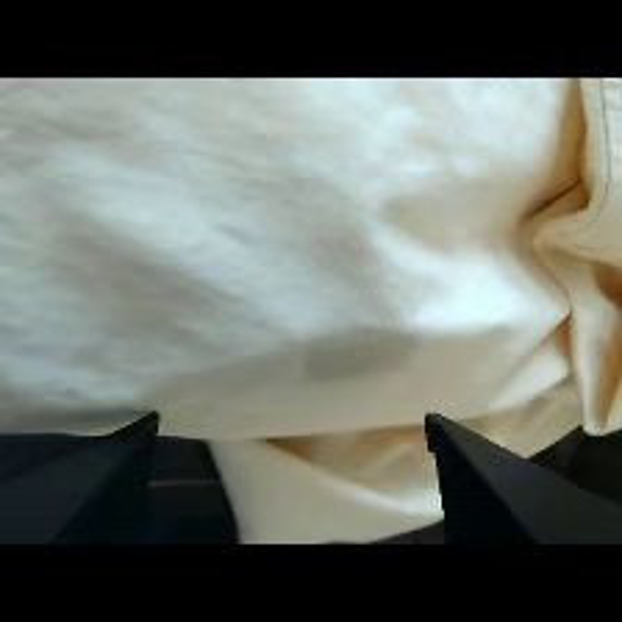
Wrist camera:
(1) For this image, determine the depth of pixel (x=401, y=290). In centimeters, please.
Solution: about 18.5cm
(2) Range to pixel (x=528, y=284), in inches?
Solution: about 8.5in
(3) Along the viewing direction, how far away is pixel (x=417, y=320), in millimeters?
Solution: about 188mm
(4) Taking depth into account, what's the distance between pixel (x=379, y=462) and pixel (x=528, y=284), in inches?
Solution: about 3.0in
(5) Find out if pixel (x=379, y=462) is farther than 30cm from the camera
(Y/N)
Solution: N
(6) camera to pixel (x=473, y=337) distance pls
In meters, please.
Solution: about 0.199m
